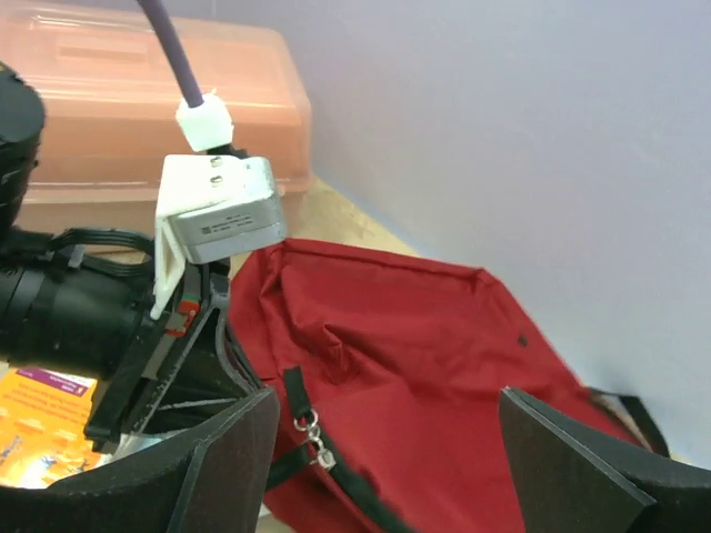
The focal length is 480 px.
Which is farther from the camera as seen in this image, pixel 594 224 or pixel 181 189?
pixel 594 224

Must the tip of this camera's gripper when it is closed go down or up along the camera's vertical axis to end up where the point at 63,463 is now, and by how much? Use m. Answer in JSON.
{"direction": "down", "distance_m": 0.117}

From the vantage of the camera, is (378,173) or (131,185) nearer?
(131,185)

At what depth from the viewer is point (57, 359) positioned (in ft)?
0.722

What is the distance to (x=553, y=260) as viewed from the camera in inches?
22.90

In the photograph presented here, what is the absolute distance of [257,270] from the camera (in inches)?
20.43

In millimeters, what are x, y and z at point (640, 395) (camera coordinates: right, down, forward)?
(363, 165, 579)

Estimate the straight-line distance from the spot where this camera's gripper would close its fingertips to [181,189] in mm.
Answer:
116

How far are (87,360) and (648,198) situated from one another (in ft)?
1.663

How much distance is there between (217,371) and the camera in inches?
10.49

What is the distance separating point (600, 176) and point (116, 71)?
0.510 metres

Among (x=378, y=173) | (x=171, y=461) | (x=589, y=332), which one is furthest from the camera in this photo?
(x=378, y=173)

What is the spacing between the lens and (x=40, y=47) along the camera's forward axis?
1.633ft

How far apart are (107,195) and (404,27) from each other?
38.8 cm

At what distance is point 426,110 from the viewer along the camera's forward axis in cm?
61.3

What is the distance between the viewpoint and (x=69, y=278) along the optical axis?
0.219m

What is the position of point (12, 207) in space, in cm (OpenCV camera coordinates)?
(-12.5, -2.2, 18.6)

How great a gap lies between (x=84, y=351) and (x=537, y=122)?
0.484 m

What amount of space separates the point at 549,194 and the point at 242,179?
44.7 centimetres

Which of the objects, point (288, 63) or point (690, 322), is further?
point (288, 63)

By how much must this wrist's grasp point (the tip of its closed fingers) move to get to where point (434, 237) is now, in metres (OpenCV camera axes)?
(0.106, -0.080, 0.548)

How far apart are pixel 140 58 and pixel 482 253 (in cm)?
46.4

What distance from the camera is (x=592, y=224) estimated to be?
0.530 m

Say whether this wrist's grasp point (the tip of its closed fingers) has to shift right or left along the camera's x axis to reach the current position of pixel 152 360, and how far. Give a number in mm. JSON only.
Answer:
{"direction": "left", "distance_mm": 101}

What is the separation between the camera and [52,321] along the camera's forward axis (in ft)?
0.699

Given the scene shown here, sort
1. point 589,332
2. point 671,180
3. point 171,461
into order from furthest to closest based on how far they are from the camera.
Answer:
point 589,332 > point 671,180 > point 171,461

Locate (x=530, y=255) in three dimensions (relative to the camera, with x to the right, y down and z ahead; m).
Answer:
(0.226, -0.014, 0.602)
